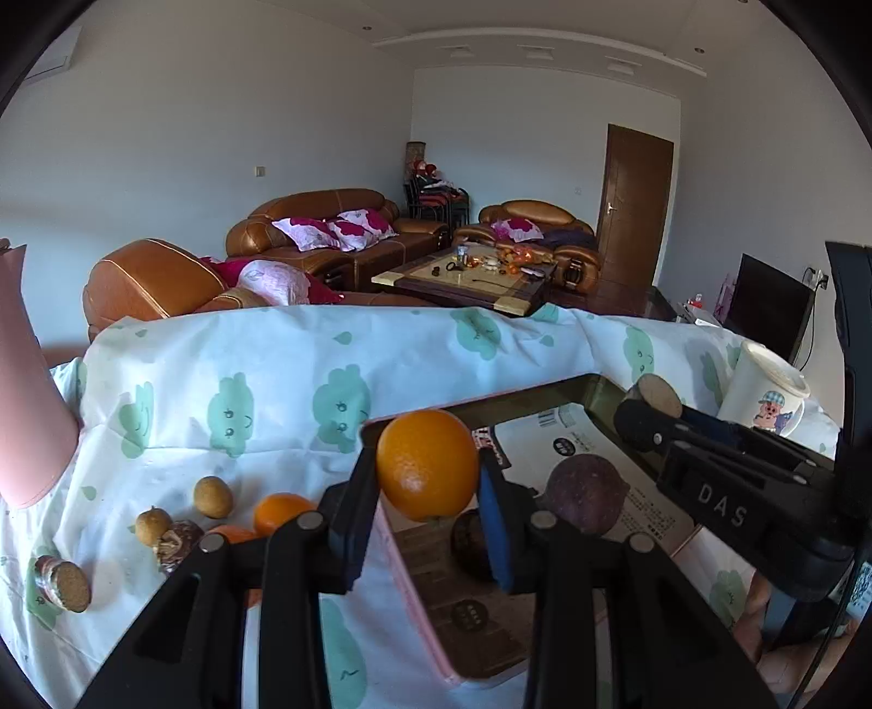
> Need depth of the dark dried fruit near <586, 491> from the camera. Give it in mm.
Approx. 149 millimetres
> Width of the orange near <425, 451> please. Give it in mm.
Approx. 33 millimetres
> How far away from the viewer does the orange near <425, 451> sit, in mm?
Approx. 101 millimetres
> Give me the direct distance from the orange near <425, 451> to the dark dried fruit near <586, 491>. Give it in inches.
Approx. 4 inches
